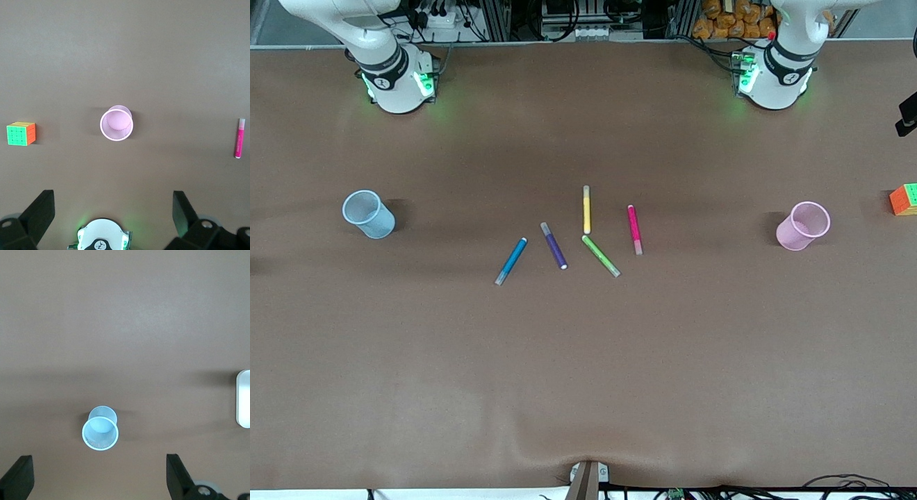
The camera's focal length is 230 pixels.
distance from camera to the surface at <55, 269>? 58.2 cm
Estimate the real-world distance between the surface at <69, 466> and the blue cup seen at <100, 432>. 14.5 cm
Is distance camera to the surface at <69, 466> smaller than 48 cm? no
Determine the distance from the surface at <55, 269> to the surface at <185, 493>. 61.4 cm
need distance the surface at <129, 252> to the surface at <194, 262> 17.1 cm
